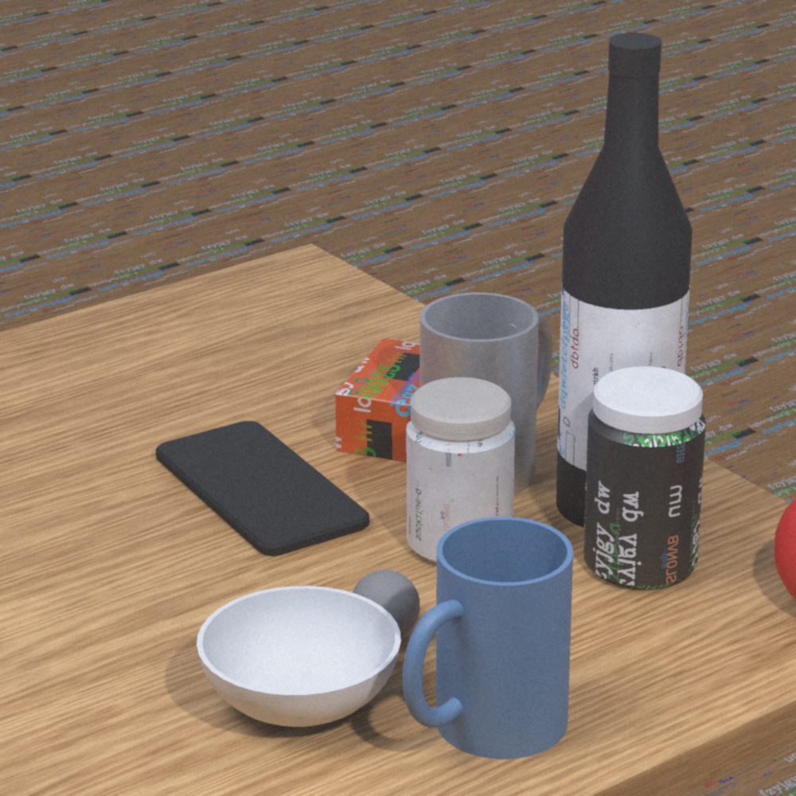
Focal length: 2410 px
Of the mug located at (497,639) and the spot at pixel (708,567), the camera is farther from the spot at pixel (708,567).
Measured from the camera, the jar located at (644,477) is 1.4 metres away.
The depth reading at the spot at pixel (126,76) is 4.7 metres.
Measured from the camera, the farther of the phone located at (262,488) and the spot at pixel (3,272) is the spot at pixel (3,272).
